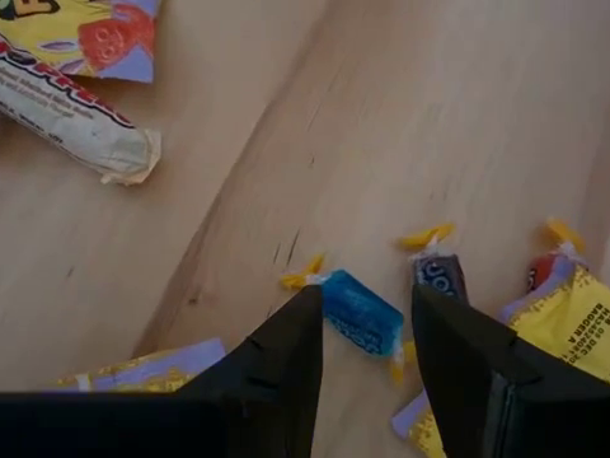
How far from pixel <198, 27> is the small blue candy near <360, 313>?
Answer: roughly 12.0 cm
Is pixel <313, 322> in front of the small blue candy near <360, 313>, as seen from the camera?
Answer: yes
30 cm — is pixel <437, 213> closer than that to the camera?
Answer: yes
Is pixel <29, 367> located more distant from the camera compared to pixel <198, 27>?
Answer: no
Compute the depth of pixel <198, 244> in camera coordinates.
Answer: roughly 13.7 cm
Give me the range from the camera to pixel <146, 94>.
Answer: roughly 14.8 cm
